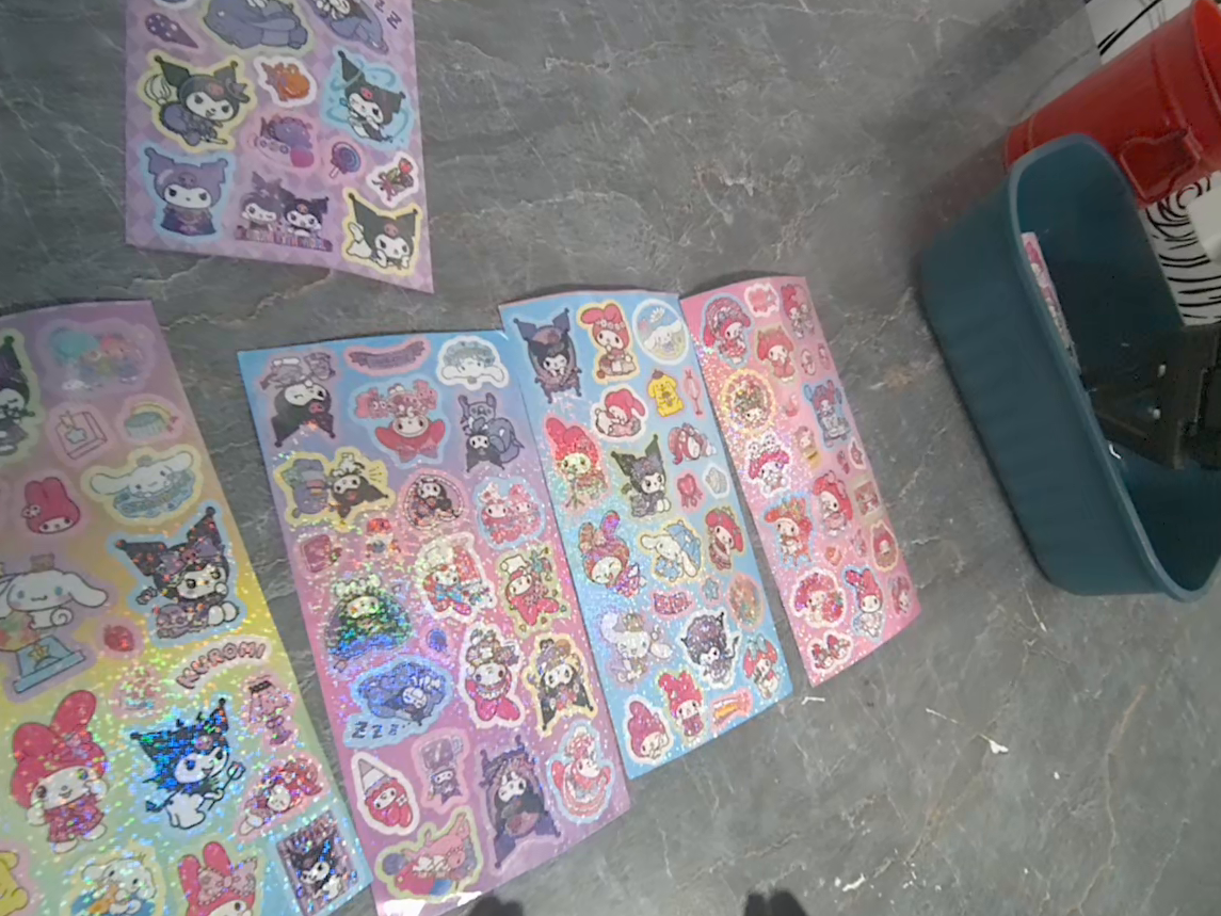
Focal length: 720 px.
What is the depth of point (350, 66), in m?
0.250
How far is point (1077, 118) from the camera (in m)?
0.462
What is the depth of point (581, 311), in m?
0.278
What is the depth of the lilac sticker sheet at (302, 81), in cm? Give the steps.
Physical span ≈ 9.1 cm
Edges: (125, 81), (415, 81)
Apparent span = 415 - 125 = 290 px
Depth = focal length * physical span / apparent span = 720 * 9.1 / 290 = 22.6 cm
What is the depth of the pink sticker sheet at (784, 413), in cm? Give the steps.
Physical span ≈ 17.0 cm
Edges: (739, 283), (869, 653)
Apparent span = sqrt((869 - 739)^2 + (653 - 283)^2) = 392 px
Depth = focal length * physical span / apparent span = 720 * 17.0 / 392 = 31.2 cm
